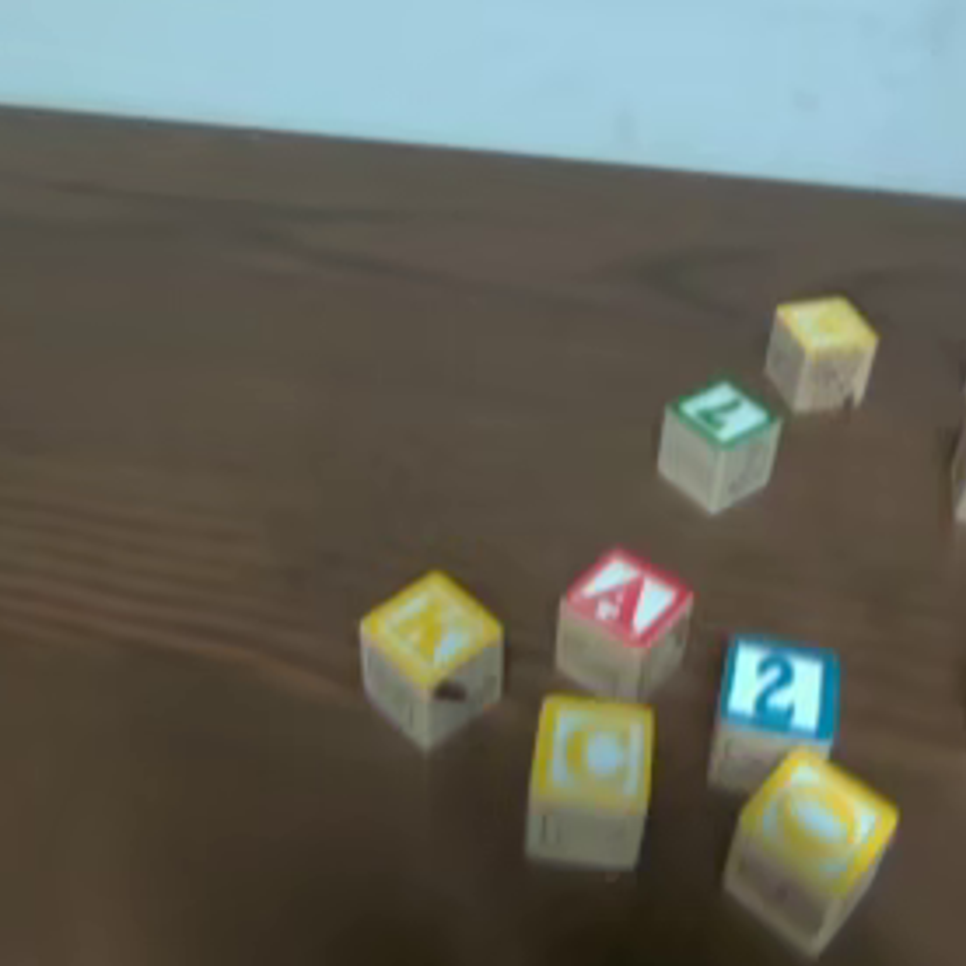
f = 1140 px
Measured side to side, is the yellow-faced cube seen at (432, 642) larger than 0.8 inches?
yes

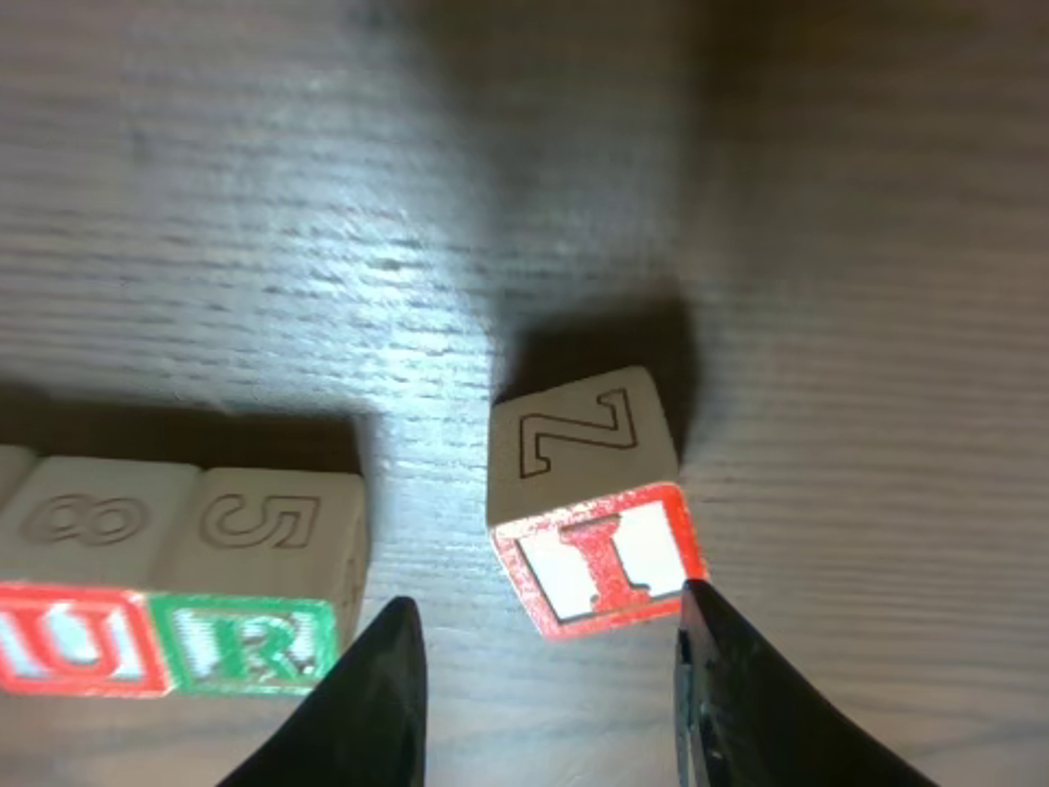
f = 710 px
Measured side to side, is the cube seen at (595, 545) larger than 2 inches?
no

